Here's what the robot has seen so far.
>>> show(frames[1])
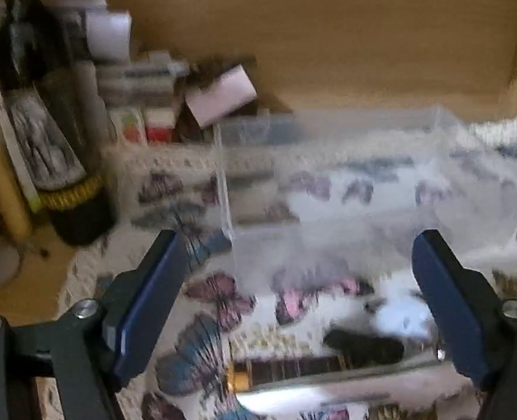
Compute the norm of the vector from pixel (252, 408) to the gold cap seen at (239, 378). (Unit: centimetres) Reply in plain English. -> Best guess: 2.4cm.
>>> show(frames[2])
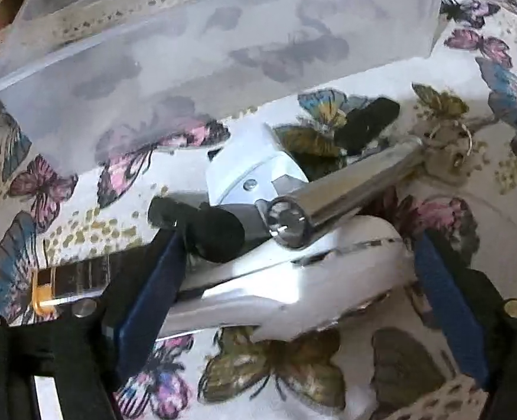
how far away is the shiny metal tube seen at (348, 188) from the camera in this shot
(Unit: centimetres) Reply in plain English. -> 11.3cm, roughly.
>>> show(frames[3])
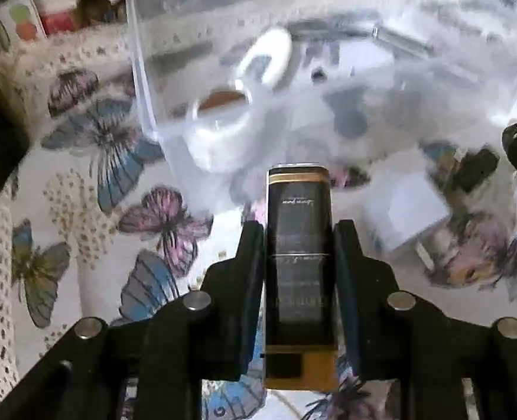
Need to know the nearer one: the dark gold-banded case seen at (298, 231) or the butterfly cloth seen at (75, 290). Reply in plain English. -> the dark gold-banded case
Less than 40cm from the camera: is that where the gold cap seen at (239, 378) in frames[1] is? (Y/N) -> Y.
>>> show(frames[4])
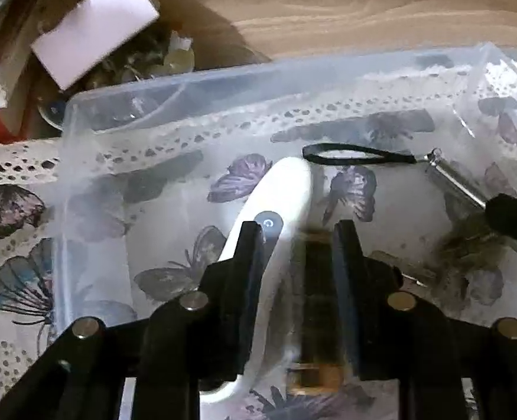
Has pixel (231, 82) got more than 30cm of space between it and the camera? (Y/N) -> N.
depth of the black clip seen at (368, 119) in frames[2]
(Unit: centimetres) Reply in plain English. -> About 18.5cm from the camera.
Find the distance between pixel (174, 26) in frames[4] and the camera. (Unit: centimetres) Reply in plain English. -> Depth: 24.6cm.
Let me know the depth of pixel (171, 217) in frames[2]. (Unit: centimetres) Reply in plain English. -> Roughly 14.5cm from the viewpoint.
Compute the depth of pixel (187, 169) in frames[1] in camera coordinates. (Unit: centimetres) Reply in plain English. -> Around 36.8cm.
